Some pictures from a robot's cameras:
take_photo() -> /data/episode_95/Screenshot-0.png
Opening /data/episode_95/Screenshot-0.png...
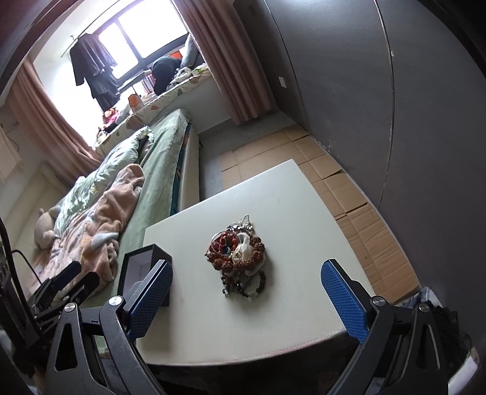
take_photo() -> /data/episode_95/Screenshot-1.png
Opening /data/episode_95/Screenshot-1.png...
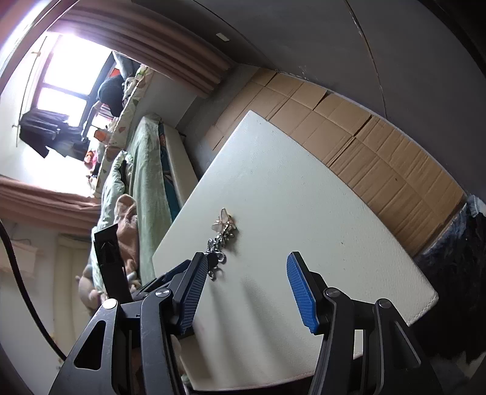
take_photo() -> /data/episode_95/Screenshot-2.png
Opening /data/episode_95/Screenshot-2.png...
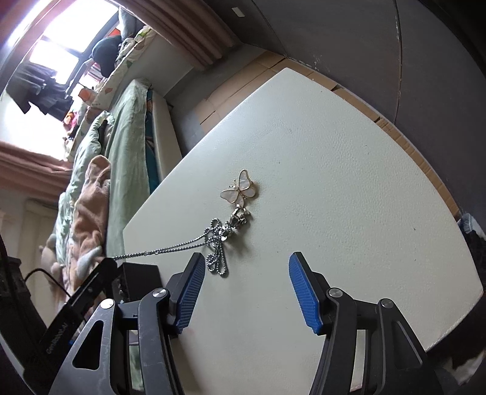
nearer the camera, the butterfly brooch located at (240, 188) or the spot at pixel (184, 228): butterfly brooch located at (240, 188)
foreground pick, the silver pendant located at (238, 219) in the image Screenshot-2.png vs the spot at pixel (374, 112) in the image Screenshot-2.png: silver pendant located at (238, 219) in the image Screenshot-2.png
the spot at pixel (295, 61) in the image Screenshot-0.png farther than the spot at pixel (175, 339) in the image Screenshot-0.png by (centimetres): 50
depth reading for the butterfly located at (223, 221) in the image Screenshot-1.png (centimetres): 28
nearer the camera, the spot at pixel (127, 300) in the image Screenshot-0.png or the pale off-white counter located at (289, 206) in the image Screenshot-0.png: spot at pixel (127, 300) in the image Screenshot-0.png
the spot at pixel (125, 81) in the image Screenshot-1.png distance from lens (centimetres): 121
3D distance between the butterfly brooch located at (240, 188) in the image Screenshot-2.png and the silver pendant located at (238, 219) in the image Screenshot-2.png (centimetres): 3
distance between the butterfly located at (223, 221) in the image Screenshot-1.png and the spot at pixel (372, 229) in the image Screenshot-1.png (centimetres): 20
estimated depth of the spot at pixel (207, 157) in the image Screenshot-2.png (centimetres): 25
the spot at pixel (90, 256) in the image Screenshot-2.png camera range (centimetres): 35
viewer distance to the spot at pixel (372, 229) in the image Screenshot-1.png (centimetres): 14
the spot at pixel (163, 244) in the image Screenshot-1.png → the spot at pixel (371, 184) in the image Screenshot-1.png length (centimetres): 65
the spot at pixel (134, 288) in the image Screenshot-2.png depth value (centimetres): 20
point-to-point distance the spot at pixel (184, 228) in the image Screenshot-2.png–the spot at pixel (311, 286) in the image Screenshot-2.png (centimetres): 20
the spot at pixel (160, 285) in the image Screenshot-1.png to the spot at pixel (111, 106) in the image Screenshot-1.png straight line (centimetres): 200
